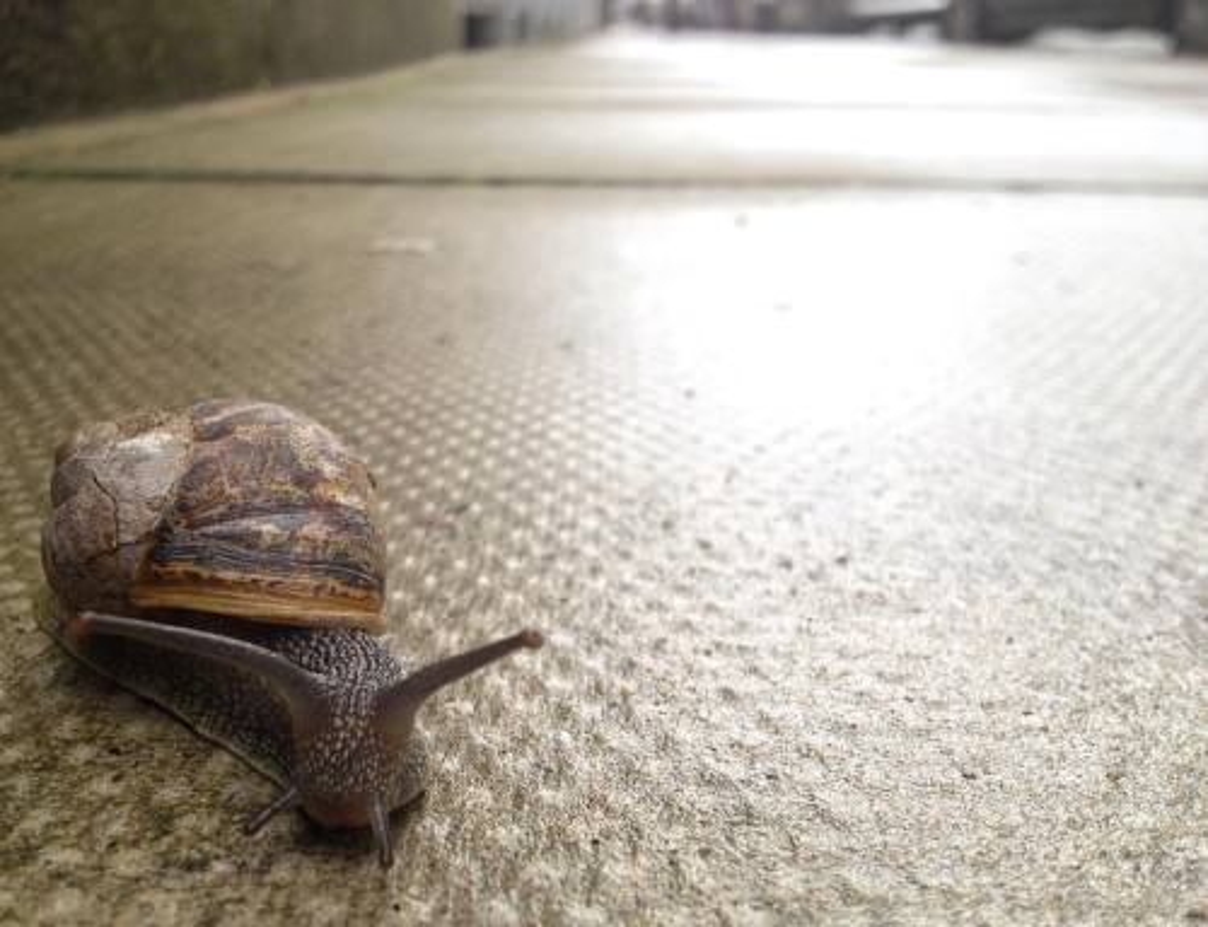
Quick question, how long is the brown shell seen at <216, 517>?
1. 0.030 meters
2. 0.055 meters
1.
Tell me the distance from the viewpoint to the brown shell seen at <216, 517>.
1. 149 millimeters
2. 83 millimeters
1.
